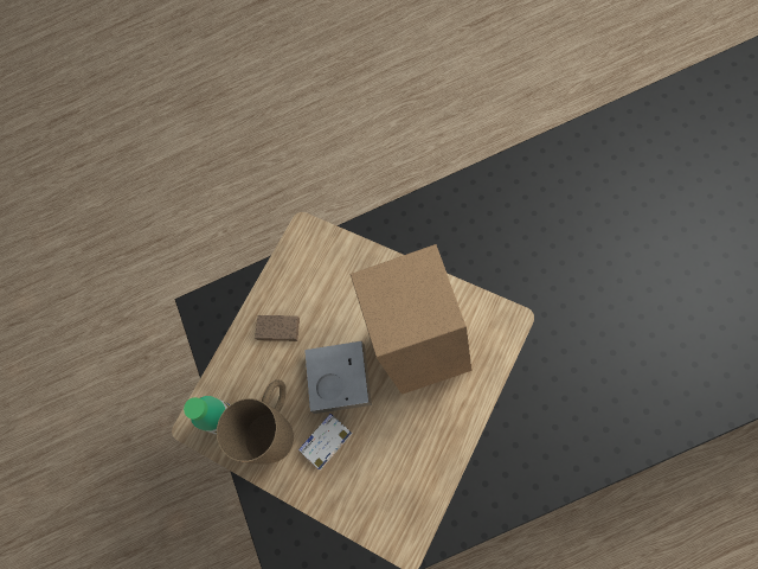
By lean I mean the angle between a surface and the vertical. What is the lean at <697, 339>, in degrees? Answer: 90
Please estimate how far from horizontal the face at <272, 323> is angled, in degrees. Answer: 0
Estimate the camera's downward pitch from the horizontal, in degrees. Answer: 69
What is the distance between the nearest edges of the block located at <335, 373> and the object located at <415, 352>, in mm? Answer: 33
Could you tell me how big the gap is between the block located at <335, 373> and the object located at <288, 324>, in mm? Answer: 29
